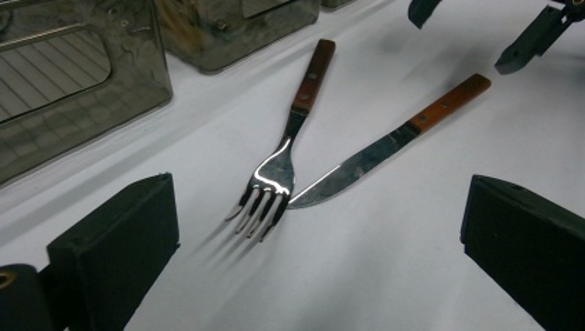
Q1. Depth estimate for the spot at (171, 73), please. No need to be exact.
A1. 22cm

Q2. Depth estimate for the spot at (545, 288), please. No need to be exact.
A2. 7cm

Q3. Depth estimate for the spot at (442, 207), please. No need to be exact.
A3. 17cm

Q4. Depth estimate for the spot at (442, 211), please. No need to be exact.
A4. 17cm

Q5. Depth estimate for the spot at (229, 149), please. No need to be exact.
A5. 18cm

